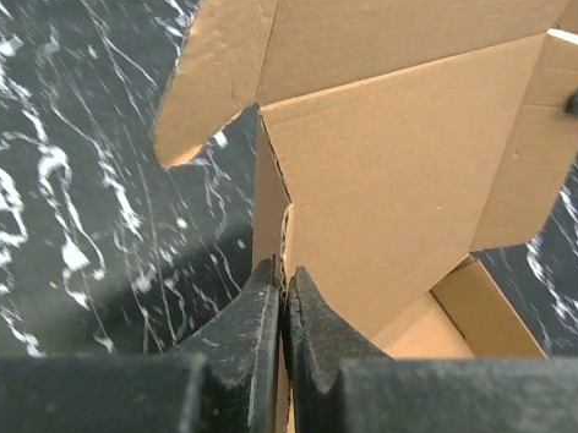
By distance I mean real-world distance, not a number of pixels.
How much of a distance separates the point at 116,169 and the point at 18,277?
103 millimetres

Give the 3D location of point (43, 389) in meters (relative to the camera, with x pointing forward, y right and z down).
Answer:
(0.032, -0.017, 0.012)

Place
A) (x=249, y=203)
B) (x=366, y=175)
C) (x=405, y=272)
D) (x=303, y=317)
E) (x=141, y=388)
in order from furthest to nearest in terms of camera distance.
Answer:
(x=249, y=203)
(x=405, y=272)
(x=366, y=175)
(x=303, y=317)
(x=141, y=388)

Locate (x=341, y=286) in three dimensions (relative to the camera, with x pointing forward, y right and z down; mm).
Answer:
(240, 26, 35)

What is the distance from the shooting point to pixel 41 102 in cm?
35.6

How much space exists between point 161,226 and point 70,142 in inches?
3.58

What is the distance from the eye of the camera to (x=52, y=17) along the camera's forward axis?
39.1cm

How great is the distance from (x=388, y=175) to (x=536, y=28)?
0.14 m

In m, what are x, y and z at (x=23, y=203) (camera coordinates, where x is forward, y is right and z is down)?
(0.320, -0.177, -0.009)

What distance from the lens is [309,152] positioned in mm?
170

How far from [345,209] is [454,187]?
123 mm

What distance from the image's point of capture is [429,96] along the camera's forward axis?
218mm

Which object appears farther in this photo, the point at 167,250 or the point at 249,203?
the point at 249,203

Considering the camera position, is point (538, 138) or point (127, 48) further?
point (127, 48)

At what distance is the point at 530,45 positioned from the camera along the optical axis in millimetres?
278

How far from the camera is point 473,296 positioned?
16.23 inches

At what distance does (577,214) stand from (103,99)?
1.895 ft

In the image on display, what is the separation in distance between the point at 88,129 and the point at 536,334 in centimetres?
46.3

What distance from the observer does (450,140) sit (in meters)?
0.26

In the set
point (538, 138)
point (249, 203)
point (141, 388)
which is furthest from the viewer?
point (249, 203)

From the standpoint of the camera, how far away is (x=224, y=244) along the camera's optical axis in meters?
0.37

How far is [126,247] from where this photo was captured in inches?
13.31

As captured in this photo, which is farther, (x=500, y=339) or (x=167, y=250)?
(x=500, y=339)
